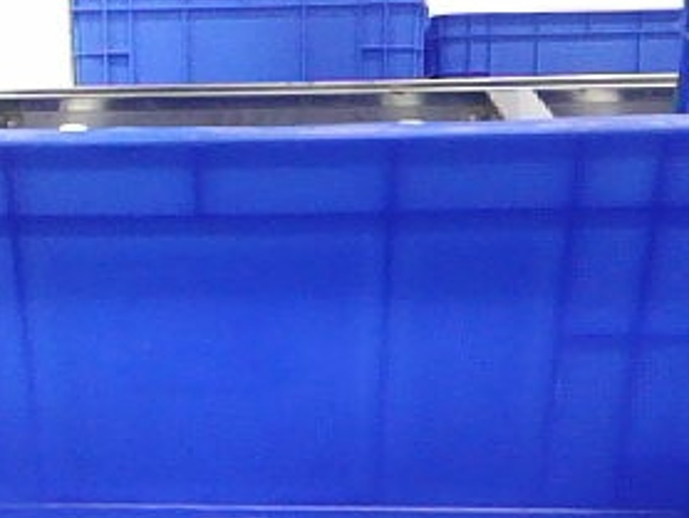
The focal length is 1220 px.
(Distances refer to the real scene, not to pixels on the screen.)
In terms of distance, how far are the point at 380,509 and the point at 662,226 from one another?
0.154 m

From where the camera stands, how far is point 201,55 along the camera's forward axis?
1.502 m

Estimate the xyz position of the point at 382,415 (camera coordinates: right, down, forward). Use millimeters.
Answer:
(15, 61, 484)

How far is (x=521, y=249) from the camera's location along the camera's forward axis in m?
0.462

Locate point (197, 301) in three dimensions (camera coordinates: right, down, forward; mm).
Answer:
(-55, 16, 460)

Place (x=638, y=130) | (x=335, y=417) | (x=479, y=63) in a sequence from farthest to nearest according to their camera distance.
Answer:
1. (x=479, y=63)
2. (x=335, y=417)
3. (x=638, y=130)

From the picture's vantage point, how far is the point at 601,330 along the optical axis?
476 millimetres

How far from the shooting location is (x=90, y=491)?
489 mm

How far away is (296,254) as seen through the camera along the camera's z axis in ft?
1.495

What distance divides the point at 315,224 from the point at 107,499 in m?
0.146

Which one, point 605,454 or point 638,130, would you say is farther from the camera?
point 605,454

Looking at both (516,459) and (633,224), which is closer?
(633,224)

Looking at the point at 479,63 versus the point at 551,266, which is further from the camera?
the point at 479,63

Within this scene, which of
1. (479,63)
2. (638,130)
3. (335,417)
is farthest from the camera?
(479,63)

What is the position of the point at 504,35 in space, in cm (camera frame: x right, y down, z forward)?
(22.7, -32.2, 186.8)

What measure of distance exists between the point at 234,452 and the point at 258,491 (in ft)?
0.070

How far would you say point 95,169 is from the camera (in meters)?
0.438

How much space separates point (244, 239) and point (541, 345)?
121 mm

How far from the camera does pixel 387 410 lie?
1.585 feet

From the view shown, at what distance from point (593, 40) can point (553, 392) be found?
1459 mm

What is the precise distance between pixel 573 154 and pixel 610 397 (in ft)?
0.326

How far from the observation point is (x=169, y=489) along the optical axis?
0.491m

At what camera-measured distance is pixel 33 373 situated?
0.467 metres
